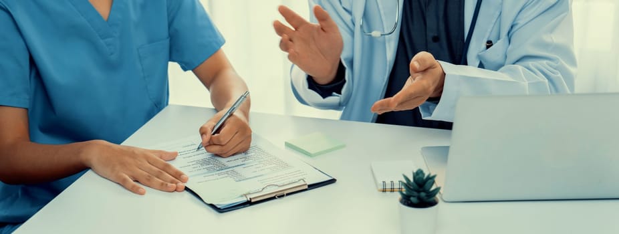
- distance from camera to the printed form?
[A] 162 centimetres
[B] 305 centimetres
- [A] 162 centimetres
- Camera distance of the clipboard at <269, 194>?
[A] 38 centimetres
[B] 76 centimetres
[C] 153 centimetres
[D] 307 centimetres
- [C] 153 centimetres
- How far is the metal clip on clipboard at <276, 192> from where the picture was taken?
[A] 153 centimetres
[B] 61 centimetres
[C] 96 centimetres
- [A] 153 centimetres
- I want to know how far the silver pen at <227, 115> is from the printed form at <238, 170>.
[A] 32 centimetres
[B] 64 centimetres
[C] 126 centimetres
[D] 16 centimetres
- [D] 16 centimetres
- The silver pen — depth?
[A] 175 centimetres
[B] 99 centimetres
- [A] 175 centimetres
- Distance of the metal clip on clipboard at <276, 192> relative to the spiral notebook at <391, 174>?
[A] 20 centimetres
[B] 9 centimetres
[C] 13 centimetres
- [A] 20 centimetres
- At what distance from the camera does the spiral notebook appear?
[A] 84 centimetres
[B] 158 centimetres
- [B] 158 centimetres
